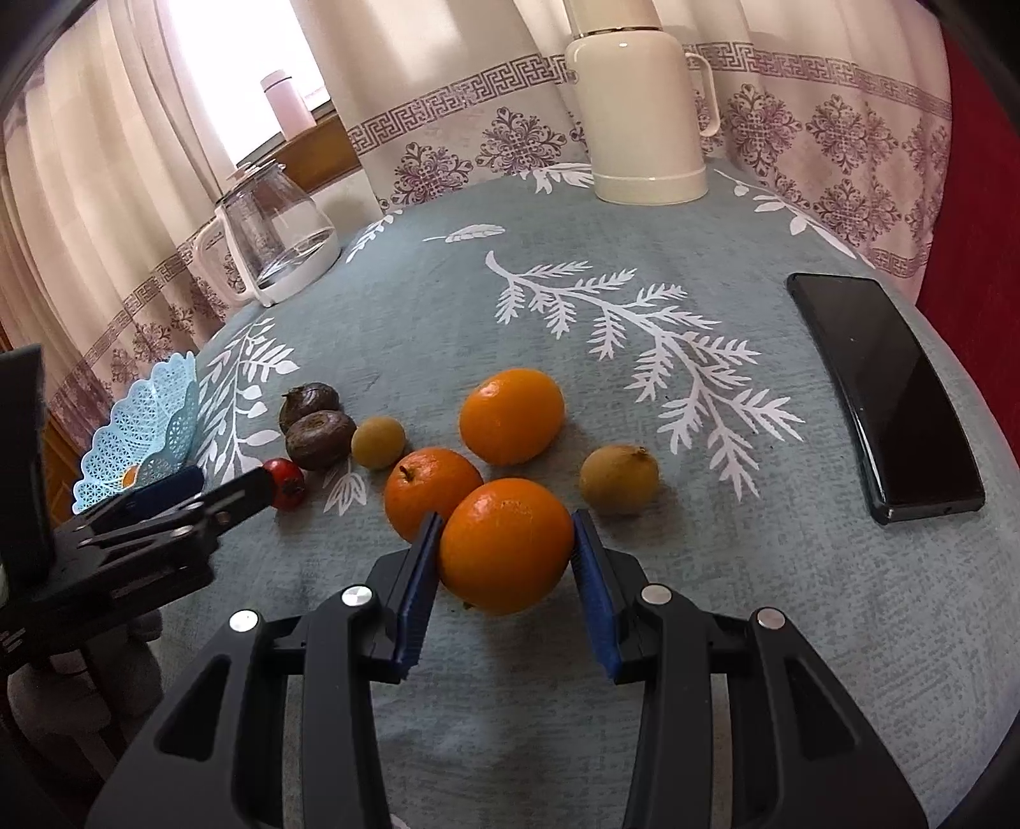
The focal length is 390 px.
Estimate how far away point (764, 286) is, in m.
0.197
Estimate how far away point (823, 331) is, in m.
0.151
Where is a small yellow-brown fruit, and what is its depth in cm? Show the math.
Position in the image: (619, 477)
Opposite edges: (620, 444), (620, 515)
Size in the image = 515 - 444 = 71 px
Actual size ≈ 2.5 cm
Distance from the camera = focal length * actual size / size in the image = 390 * 2.5 / 71 = 13.7 cm
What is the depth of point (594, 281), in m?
0.246
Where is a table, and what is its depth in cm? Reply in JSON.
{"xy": [786, 564], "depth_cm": 10.3}
